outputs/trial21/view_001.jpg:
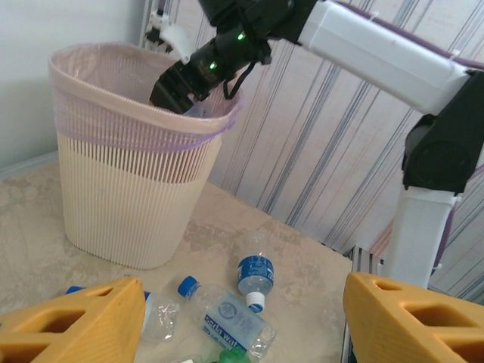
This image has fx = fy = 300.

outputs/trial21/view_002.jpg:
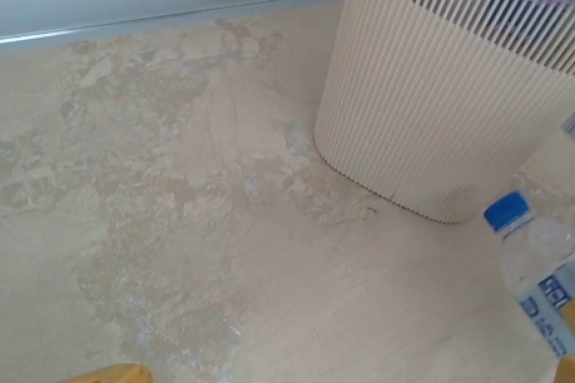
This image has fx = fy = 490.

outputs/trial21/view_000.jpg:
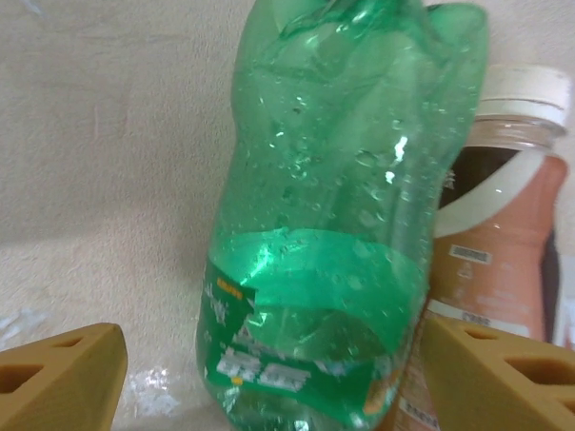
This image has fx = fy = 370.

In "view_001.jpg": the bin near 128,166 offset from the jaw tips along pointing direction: 11 inches.
